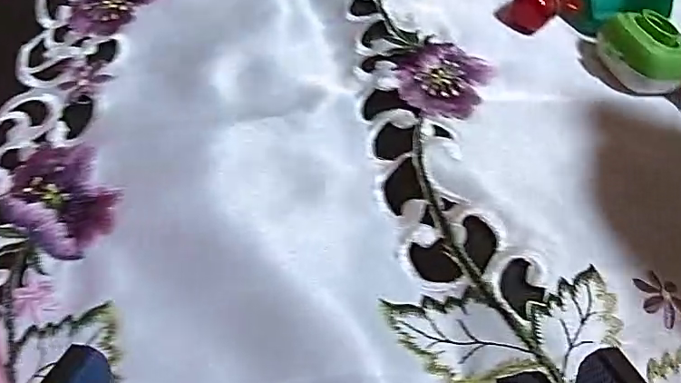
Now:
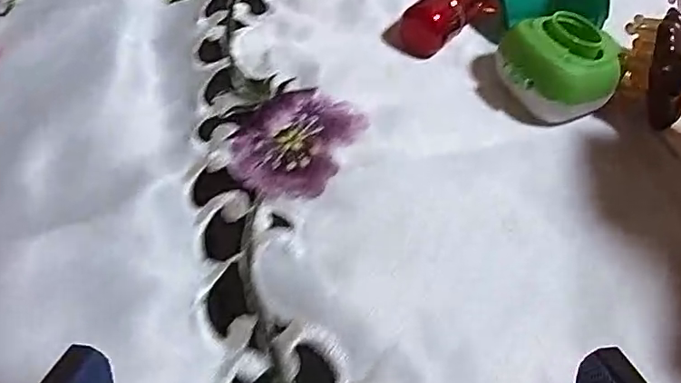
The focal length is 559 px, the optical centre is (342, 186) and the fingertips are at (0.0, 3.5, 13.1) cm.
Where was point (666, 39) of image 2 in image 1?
out of view
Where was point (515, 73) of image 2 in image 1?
[611, 49]
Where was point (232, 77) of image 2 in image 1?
[387, 27]
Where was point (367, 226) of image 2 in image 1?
[507, 143]
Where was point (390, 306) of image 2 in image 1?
[531, 198]
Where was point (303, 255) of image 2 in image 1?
[461, 157]
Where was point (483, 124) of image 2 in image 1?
[586, 85]
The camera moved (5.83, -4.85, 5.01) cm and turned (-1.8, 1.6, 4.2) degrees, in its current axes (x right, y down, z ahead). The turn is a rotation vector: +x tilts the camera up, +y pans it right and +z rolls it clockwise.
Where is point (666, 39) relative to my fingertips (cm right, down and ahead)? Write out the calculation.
In image 1: out of view, so can't triangulate
Depth by eye: about 24.1 cm
Right of the camera: about 16.4 cm
Down from the camera: about -7.5 cm
From the fingertips = (right, down, depth) - fingertips = (16.4, -7.5, 24.1) - (0.0, 3.5, 13.1) = (16.4, -11.0, 11.0) cm
Would closing now pinch that exact spot? no
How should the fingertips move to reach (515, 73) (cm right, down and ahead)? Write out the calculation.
In image 1: (611, 49)
Lens distortion: too large to triangulate
Depth by eye: about 25.1 cm
Right of the camera: about 8.2 cm
Down from the camera: about -5.4 cm
From the fingertips = (right, down, depth) - fingertips = (8.2, -5.4, 25.1) - (0.0, 3.5, 13.1) = (8.2, -8.9, 12.0) cm
Would closing now pinch that exact spot? no
